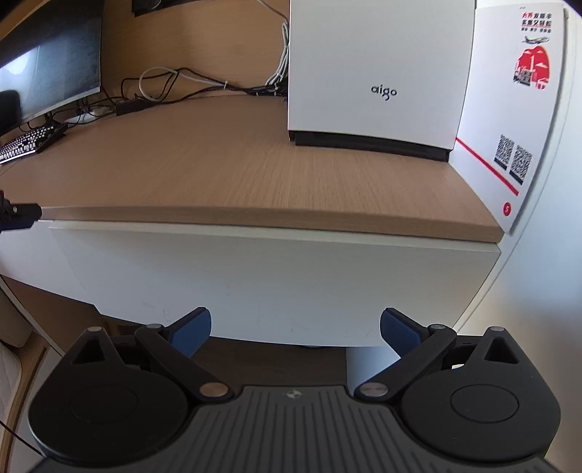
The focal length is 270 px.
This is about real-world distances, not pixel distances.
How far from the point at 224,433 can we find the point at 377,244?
18.3 cm

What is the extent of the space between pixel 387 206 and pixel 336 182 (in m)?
0.053

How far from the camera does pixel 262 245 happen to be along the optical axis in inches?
8.26

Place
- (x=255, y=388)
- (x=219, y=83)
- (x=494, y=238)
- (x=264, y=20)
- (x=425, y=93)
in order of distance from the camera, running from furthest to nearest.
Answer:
1. (x=219, y=83)
2. (x=264, y=20)
3. (x=425, y=93)
4. (x=494, y=238)
5. (x=255, y=388)

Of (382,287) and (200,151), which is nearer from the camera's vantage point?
(382,287)

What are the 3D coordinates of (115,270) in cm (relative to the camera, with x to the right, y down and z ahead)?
(-19.1, 2.1, 24.3)

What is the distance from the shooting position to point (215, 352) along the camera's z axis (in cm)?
95.9

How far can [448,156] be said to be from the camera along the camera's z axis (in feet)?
0.976

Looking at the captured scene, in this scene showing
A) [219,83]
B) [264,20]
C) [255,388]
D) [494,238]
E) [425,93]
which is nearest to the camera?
[255,388]

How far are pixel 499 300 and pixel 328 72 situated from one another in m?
0.294

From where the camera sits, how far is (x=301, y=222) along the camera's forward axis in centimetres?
20.4

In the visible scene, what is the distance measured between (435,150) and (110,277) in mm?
419

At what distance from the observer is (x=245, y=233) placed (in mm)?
205

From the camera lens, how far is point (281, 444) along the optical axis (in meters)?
0.041

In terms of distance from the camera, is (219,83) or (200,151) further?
(219,83)

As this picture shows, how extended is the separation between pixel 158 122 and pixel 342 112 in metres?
0.373

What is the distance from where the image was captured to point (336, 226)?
204 mm

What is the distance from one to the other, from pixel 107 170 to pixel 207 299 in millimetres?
208

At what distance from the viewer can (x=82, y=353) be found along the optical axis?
0.062 meters

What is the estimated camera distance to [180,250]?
218 millimetres

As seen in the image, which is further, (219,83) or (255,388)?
(219,83)

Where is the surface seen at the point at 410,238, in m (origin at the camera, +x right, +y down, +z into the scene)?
(0.095, -0.010, 0.205)

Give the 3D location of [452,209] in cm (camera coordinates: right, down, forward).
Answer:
(14.2, -3.7, 21.0)
